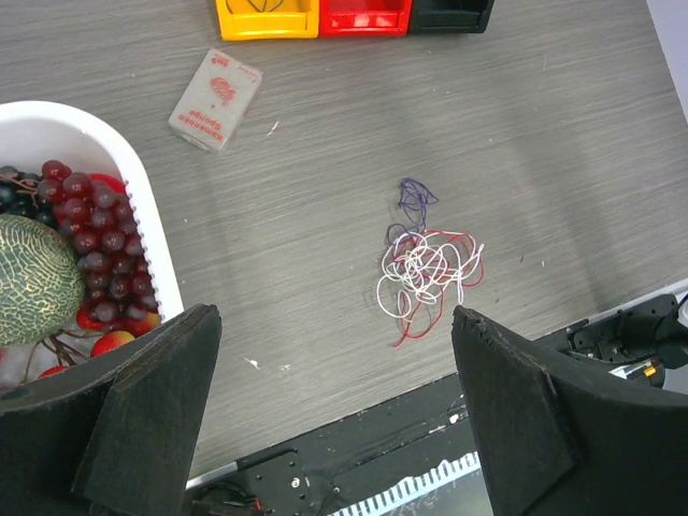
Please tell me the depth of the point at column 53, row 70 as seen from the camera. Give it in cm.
Around 48.4 centimetres

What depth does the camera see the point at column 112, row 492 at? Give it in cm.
Around 7.8 centimetres

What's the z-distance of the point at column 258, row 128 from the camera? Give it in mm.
Around 532 millimetres

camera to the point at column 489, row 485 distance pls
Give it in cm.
Around 11.3 centimetres

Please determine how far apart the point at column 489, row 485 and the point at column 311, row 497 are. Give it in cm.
Around 45.3 centimetres

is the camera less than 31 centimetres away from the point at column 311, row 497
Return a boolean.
False

